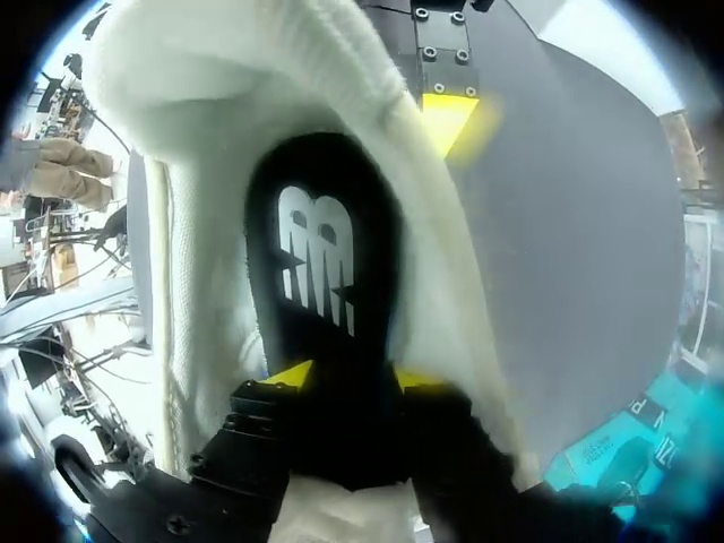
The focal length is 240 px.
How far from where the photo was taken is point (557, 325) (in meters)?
0.108

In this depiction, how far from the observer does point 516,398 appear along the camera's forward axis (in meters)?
0.118

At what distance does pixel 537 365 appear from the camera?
4.47 inches

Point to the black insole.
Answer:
(322, 260)

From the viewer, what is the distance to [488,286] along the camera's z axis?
0.110 meters

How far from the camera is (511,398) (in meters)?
0.119

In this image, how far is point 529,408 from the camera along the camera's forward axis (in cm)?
11.9
